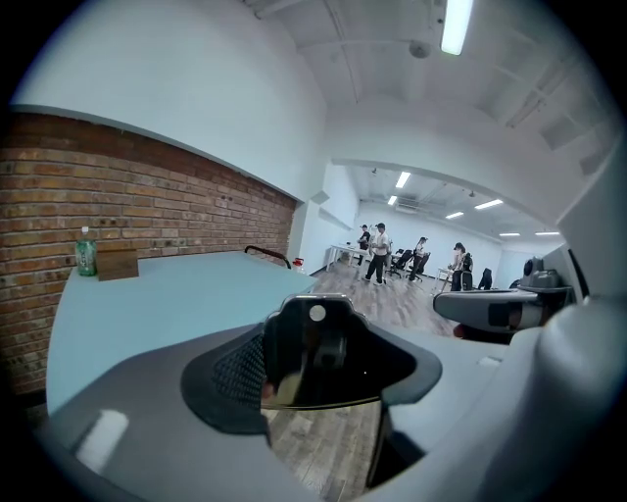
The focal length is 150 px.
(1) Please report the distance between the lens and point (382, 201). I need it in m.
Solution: Approximately 5.43 metres
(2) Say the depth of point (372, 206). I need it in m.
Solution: Approximately 5.78 metres
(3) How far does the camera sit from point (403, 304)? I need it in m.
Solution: Approximately 2.52 metres
